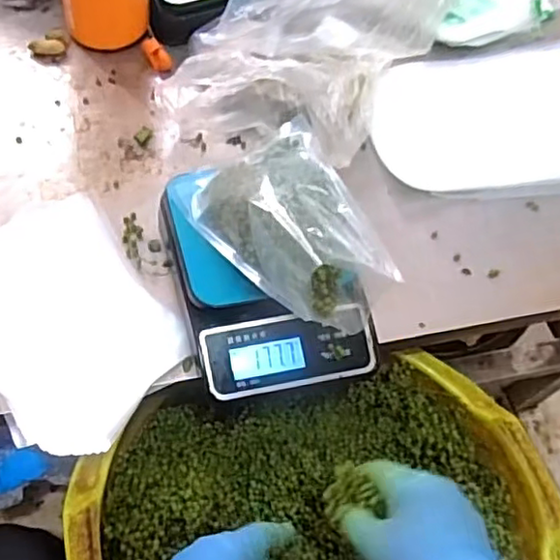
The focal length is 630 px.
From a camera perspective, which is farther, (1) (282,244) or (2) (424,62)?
(2) (424,62)

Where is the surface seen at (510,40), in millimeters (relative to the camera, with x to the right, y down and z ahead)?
(267, -285, 844)

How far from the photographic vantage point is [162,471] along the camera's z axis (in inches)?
21.33

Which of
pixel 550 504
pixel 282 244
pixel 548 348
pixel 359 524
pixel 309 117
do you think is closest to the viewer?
pixel 359 524

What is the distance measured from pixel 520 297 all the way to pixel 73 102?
0.502m

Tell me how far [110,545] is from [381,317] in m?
0.310

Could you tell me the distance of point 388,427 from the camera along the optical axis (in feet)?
2.119

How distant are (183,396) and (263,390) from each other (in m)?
0.132

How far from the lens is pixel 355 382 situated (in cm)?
65.5

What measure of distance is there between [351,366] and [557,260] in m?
0.257

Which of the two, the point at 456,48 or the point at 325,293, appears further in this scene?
the point at 456,48

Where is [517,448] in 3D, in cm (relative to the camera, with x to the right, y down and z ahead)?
(21.0, 15.5, 61.4)

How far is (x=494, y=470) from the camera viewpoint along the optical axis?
2.053 ft

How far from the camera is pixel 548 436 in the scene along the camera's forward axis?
107.3cm

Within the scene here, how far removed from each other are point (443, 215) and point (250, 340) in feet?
0.863

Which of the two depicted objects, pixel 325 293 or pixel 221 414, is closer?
pixel 325 293

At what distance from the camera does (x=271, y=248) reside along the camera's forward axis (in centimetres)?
49.1

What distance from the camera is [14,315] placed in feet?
1.755

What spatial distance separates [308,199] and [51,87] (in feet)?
1.210

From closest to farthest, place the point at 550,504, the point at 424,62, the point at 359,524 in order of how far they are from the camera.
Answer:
the point at 359,524 < the point at 550,504 < the point at 424,62

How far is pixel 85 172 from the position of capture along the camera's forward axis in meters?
0.641

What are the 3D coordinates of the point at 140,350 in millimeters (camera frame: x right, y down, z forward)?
(-123, 63, 543)

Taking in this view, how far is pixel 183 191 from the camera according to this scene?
22.36 inches
